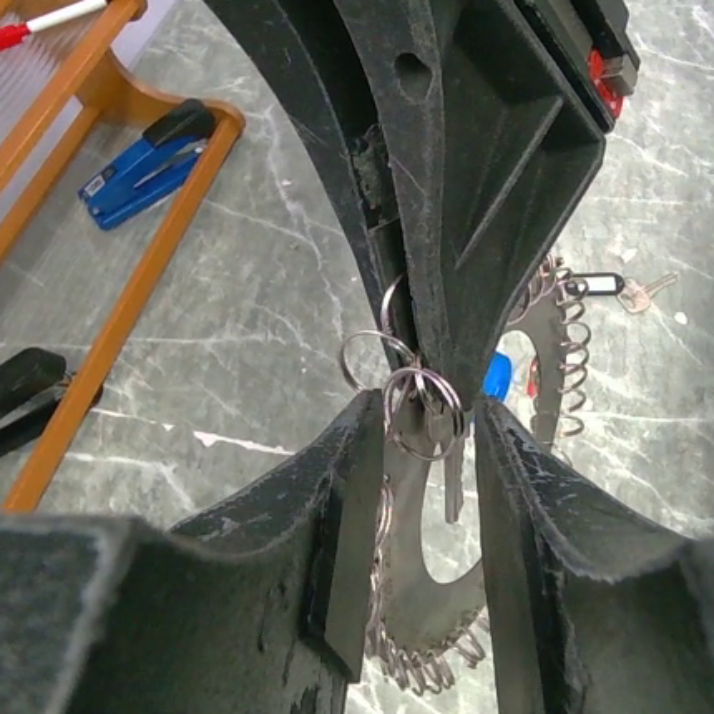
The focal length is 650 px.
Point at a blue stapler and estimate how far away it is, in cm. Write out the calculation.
Pixel: (158, 163)
Edge pixels: (95, 218), (211, 113)
Size in pixels = √((211 - 95)² + (218 - 113)²) = 156 px
Physical size ≈ 15.0 cm
Distance = focal length · physical size / size in pixels = 650 · 15.0 / 156 = 62.5 cm
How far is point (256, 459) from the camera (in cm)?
50.0
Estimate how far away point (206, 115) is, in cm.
63.5
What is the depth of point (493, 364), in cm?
18.5
